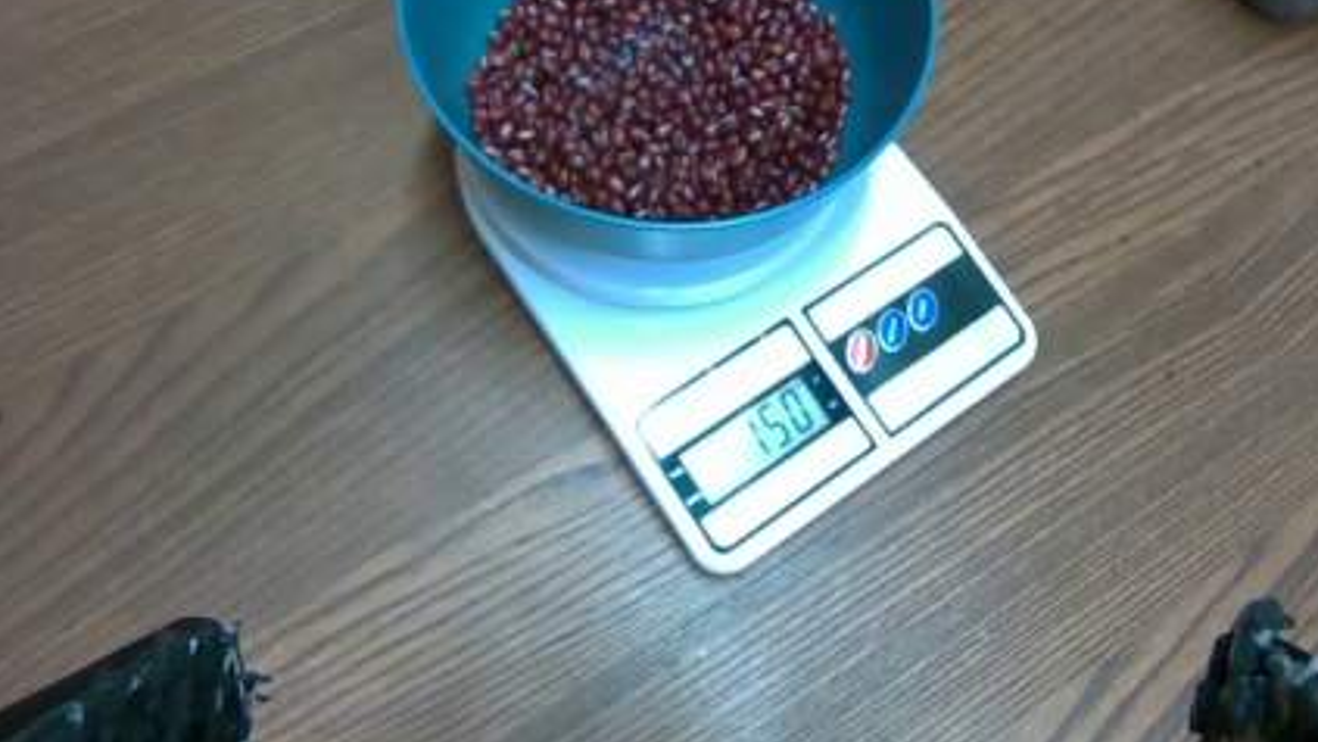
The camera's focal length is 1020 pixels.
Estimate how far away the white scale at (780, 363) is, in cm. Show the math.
True size ≈ 15.1 cm
Edges: (574, 379), (906, 158)
Apparent size = √((906 − 574)² + (379 − 158)²) = 399 px
Distance from the camera = focal length × true size ÷ apparent size = 1020 × 15.1 ÷ 399 = 38.6 cm
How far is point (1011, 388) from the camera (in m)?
0.38
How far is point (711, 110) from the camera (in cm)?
35.3
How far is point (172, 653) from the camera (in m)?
0.09
